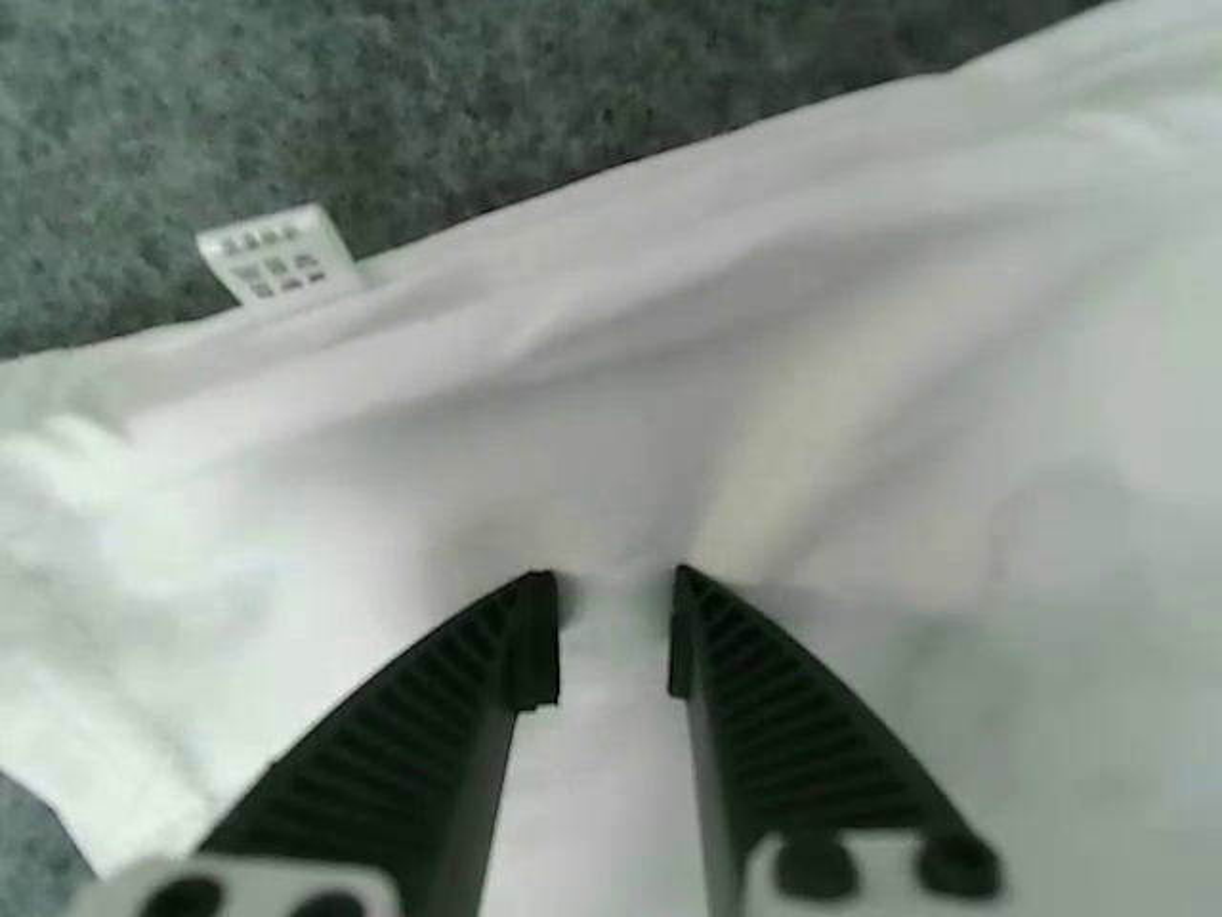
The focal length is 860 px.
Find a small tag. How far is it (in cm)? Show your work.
Location: (287, 256)
Edges: (218, 278), (345, 245)
Span in the image = √((345 − 218)² + (278 − 245)²) = 131 px
Real span ≈ 1.8 cm
Distance = focal length × real span ÷ span in the image = 860 × 1.8 ÷ 131 = 11.8 cm
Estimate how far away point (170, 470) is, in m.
0.133
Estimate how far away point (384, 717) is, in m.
0.113
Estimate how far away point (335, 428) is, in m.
0.133
